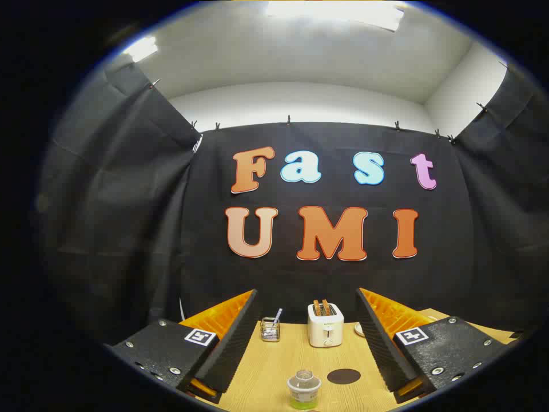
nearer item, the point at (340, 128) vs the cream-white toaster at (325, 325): The cream-white toaster at (325, 325)
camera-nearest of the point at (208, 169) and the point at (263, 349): The point at (263, 349)
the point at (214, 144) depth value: 122.3 cm
